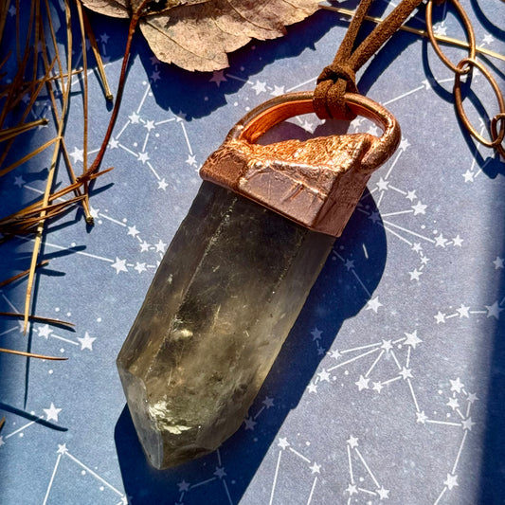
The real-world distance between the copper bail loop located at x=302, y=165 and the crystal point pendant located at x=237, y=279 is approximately 0.022 meters.
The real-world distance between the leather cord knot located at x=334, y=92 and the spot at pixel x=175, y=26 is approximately 0.033 meters.
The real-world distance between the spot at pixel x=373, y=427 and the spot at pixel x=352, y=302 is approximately 0.023 meters.
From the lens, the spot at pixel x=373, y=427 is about 0.163 meters away.
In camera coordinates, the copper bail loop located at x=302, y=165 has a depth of 0.149 meters.
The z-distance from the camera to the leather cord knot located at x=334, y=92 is 0.157 meters.
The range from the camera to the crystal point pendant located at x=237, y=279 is 0.151 meters.
